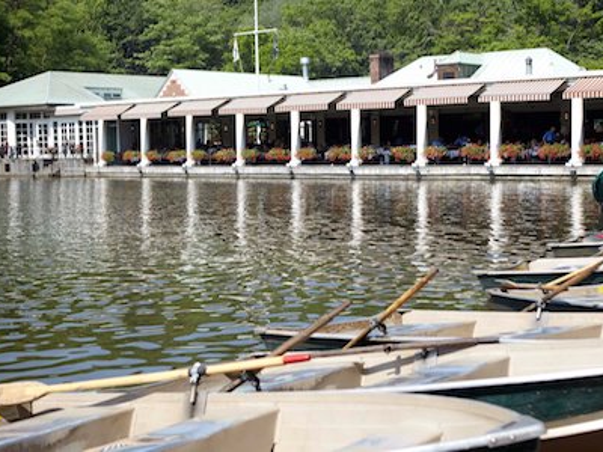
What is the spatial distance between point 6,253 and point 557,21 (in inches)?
2317

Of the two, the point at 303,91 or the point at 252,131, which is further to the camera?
the point at 252,131

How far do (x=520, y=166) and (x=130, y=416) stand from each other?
39.0 metres

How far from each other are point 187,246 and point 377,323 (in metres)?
12.9

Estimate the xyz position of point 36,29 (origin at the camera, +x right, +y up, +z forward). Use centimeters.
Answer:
(-1694, 1262, 7760)

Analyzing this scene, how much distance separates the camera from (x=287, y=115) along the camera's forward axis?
58.6m

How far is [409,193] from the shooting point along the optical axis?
3606 centimetres

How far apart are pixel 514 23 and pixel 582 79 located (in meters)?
35.8

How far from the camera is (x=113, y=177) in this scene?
185 ft

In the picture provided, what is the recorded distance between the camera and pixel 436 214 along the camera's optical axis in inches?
1066

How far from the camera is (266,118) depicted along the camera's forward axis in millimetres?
60749

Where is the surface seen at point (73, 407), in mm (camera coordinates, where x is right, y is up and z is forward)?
(-1206, -961, 6391)

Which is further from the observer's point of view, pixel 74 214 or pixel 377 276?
pixel 74 214

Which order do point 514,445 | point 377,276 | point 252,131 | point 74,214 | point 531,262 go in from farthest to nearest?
point 252,131, point 74,214, point 377,276, point 531,262, point 514,445

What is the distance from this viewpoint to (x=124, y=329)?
41.5ft

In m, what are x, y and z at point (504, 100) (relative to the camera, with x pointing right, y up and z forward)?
(7.68, 4.78, 44.93)

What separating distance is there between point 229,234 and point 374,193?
13747 mm

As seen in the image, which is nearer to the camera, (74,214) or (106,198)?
(74,214)

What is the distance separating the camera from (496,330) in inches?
338

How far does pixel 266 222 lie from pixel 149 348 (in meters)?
14.6

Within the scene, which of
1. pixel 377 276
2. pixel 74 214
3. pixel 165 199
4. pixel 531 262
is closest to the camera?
pixel 531 262

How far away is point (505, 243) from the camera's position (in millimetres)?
20138

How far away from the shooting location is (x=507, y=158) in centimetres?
4567
